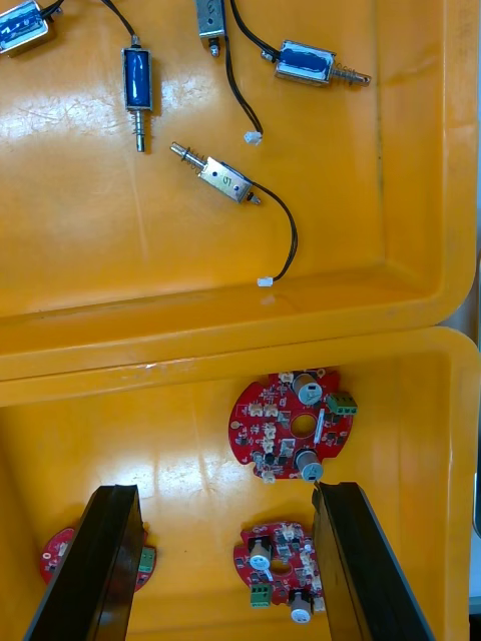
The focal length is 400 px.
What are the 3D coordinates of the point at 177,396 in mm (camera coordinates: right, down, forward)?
(-38, 62, 284)

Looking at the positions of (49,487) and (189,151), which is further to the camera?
(49,487)

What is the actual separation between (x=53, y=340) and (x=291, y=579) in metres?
0.272

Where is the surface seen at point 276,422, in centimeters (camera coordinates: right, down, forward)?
(3.2, 7.8, 27.6)

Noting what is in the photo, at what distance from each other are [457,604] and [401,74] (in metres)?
0.324

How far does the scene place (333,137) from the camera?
0.767ft

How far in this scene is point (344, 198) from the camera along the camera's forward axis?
0.244m

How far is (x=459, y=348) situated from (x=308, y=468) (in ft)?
0.432

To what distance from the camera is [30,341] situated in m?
0.223

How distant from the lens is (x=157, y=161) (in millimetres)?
240

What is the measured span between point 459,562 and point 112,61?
1.210ft

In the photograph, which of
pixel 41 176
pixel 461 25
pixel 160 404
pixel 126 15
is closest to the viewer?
pixel 461 25

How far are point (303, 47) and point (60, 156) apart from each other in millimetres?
153

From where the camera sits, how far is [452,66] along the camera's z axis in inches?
6.52

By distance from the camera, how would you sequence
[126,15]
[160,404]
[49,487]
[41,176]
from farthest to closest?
1. [49,487]
2. [160,404]
3. [41,176]
4. [126,15]

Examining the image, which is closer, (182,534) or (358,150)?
(358,150)

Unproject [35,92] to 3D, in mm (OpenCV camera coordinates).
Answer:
(-115, -129, 229)

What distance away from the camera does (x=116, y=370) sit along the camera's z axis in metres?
0.209

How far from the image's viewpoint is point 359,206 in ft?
0.805

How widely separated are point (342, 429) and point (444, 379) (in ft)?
0.309

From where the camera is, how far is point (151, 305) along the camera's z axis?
0.249m

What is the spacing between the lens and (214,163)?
227 millimetres

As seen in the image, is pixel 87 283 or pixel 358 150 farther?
pixel 87 283
